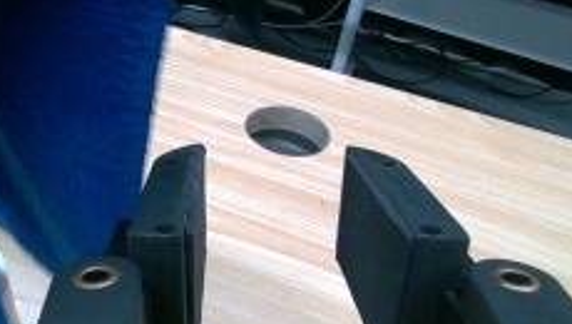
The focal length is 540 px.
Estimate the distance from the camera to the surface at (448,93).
Looks like 68.8 inches.
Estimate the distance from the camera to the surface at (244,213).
Looks like 10.2 inches.
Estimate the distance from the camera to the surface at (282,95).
Looks like 13.8 inches.
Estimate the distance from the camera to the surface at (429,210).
Looks like 3.4 inches.
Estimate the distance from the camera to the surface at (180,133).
Looks like 11.8 inches.
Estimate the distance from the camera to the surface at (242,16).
Looks like 63.1 inches.
